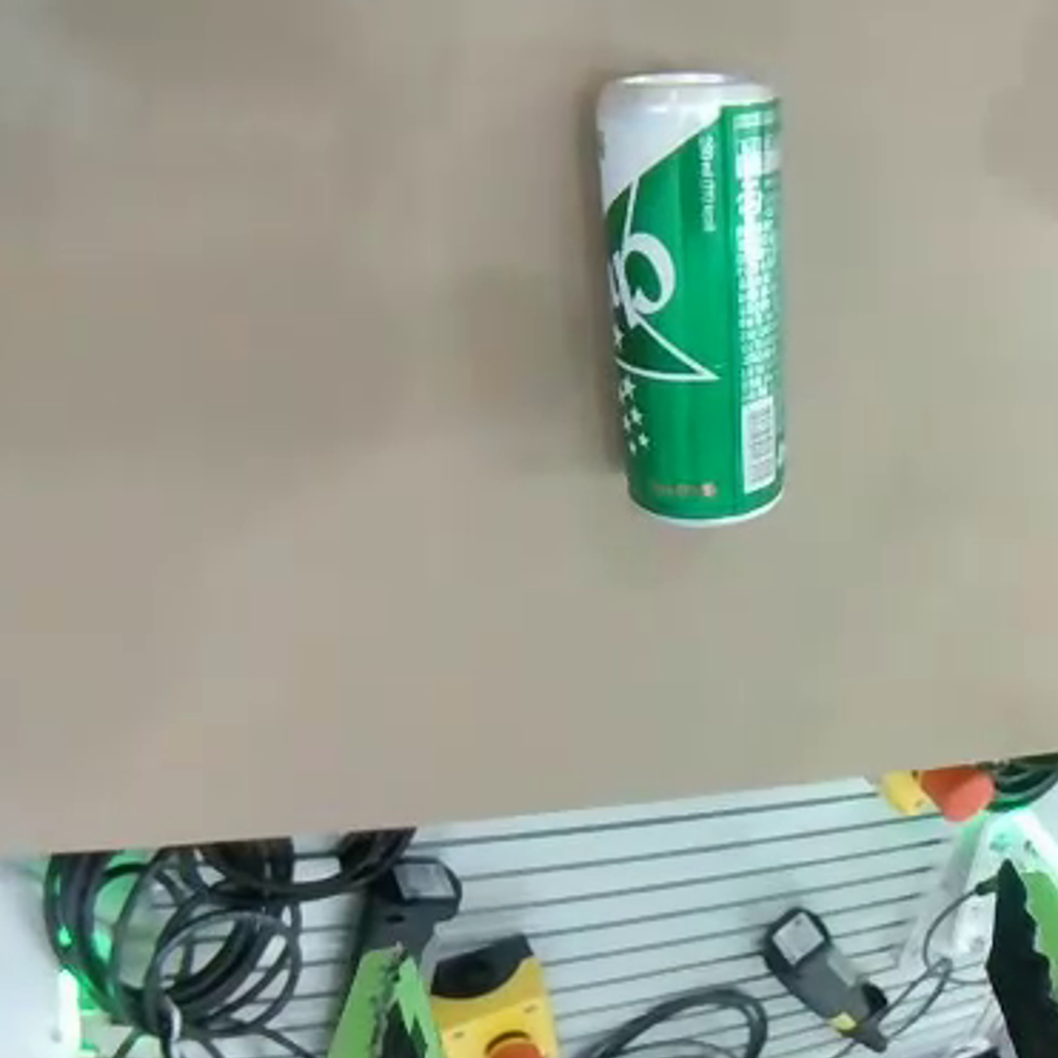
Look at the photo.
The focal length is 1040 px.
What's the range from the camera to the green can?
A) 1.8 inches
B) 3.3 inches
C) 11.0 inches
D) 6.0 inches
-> C
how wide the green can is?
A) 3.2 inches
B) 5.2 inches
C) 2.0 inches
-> C
